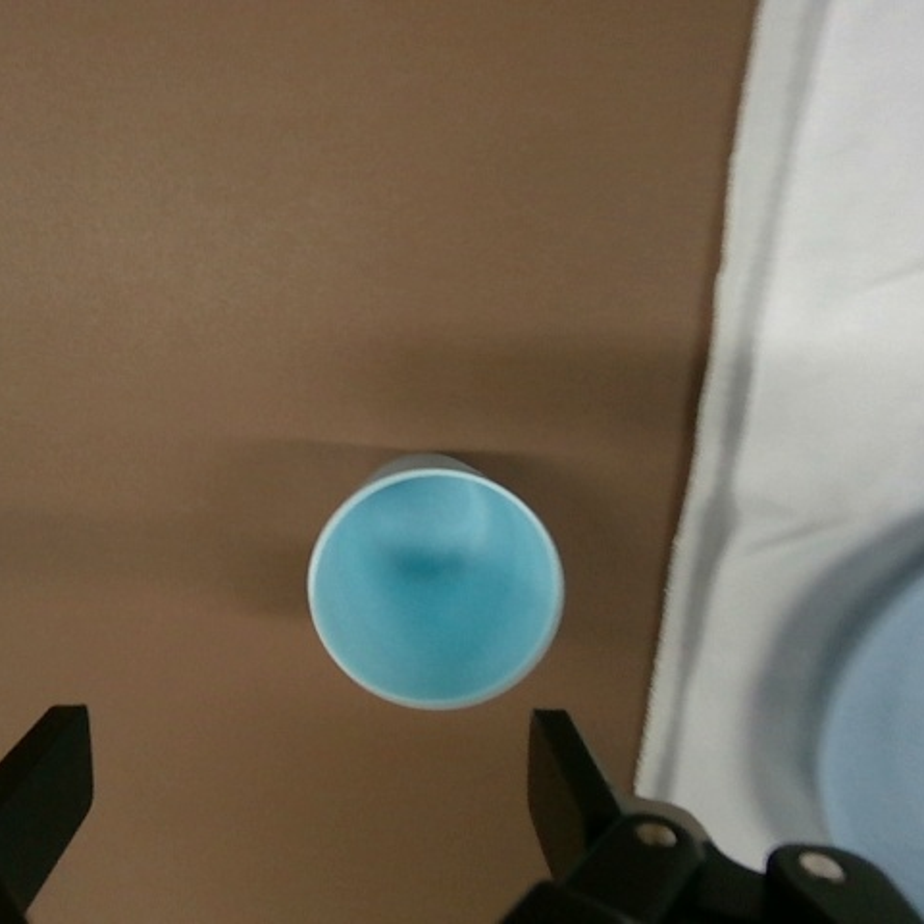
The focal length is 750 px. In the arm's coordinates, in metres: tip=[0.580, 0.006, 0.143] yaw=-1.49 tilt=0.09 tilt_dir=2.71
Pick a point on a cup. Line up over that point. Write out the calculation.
Cup: at (434, 572)
Where the gripper would land: (334, 627)
Gap right in the picture ≈ 0.036 m
Gap up in the picture ≈ -0.006 m, ignoring height (the point only appears above the landing spot because of the viewpoint)
Picture right, in the arm's axes = (cos(yaw), sin(yaw)) = (cos(-1.49), sin(-1.49)) = (0.081, -0.997)
Picture up, in the arm's axes = (-sin(yaw), cos(yaw)) = (0.997, 0.081)
Move = gap right × picture right + gap up × picture up = 0.036 × (0.081, -0.997) + (-0.006) × (0.997, 0.081) = (-0.003, -0.036) m
Target = tip + move = (0.580, 0.006) + (-0.003, -0.036) = (0.577, -0.030) m
Length of the move = √((-0.003)² + (-0.036)²) = 0.036 m
Lined up before the move (within 0.02 m)? 0.036 ≥ 0.02, so no
